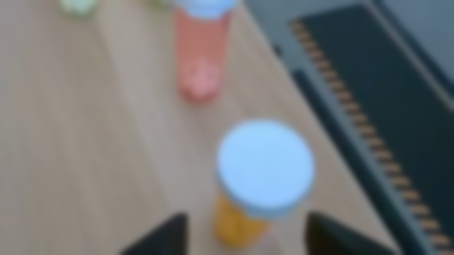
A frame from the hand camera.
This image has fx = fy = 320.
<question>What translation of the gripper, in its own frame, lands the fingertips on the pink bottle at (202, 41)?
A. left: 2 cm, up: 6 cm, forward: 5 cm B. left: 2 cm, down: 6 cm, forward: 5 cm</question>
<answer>A.</answer>
